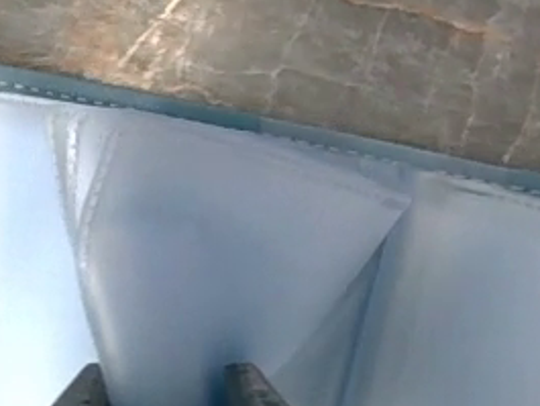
Prompt: Depth estimate for the spot at pixel (237, 315), please. (in centimetres)
Response: 13.9

Prompt: Taking depth into account, what's the distance between the spot at pixel (449, 198) and the spot at pixel (512, 402)? (in centimetres)
Response: 3.6

Prompt: how far away is the spot at pixel (153, 90) from the spot at pixel (290, 270)
(in centimetres)
Response: 4.3

Prompt: camera to the spot at pixel (290, 270) distance pls
(in centimetres)
Response: 14.2

Prompt: Does the spot at pixel (192, 254) fall at a range of less than 8 centimeters from the camera?
Response: No.

Prompt: What's the straight distance from the spot at pixel (192, 254) over to the spot at pixel (237, 315)? (in centimetres)
Response: 1.2

Prompt: Distance of the spot at pixel (512, 402) from the lens? (in centimetres)
Response: 15.0

Prompt: What distance separates the spot at pixel (449, 198) from the camera? (in centimetres)
Response: 15.1

